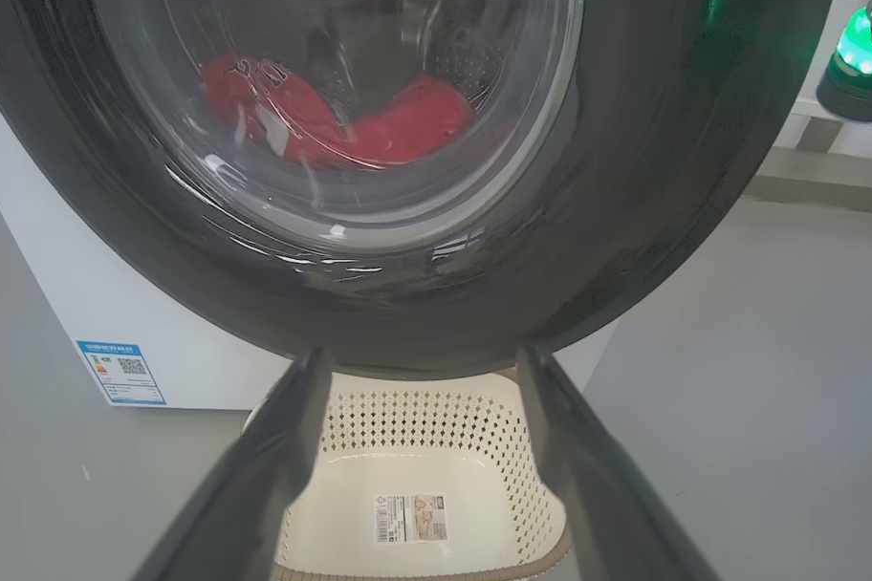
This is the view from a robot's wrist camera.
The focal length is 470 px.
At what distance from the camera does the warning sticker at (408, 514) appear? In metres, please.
0.504 m.
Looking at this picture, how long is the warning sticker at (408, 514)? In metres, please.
Roughly 0.075 m at its longest.
